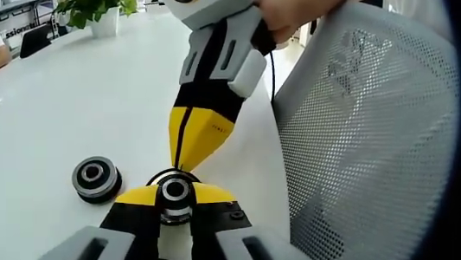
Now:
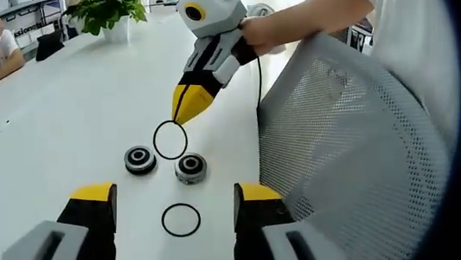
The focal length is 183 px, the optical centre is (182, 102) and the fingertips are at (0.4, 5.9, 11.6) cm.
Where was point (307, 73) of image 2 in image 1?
[336, 51]
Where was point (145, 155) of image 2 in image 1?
[103, 173]
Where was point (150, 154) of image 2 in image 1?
[110, 172]
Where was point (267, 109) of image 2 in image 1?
[285, 103]
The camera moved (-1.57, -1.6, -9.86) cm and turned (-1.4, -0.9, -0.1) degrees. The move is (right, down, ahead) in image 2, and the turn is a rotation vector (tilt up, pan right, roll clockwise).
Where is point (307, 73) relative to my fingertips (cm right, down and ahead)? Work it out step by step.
Same point in image 1: (336, 51)
Lens distortion: too large to triangulate
Depth by eye ≈ 24.4 cm
Right of the camera ≈ 20.2 cm
Down from the camera ≈ -4.7 cm
Offset = (right, down, depth) - fingertips = (20.2, -4.7, 24.4) - (0.4, 5.9, 11.6) = (19.8, -10.6, 12.8) cm
Between the fingers? no
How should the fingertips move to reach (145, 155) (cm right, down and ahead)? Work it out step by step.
Same point in image 1: (103, 173)
Lens distortion: too large to triangulate
Depth by eye ≈ 24.2 cm
Right of the camera ≈ -5.1 cm
Down from the camera ≈ 7.3 cm
Offset = (right, down, depth) - fingertips = (-5.1, 7.3, 24.2) - (0.4, 5.9, 11.6) = (-5.5, 1.4, 12.6) cm
Between the fingers? no
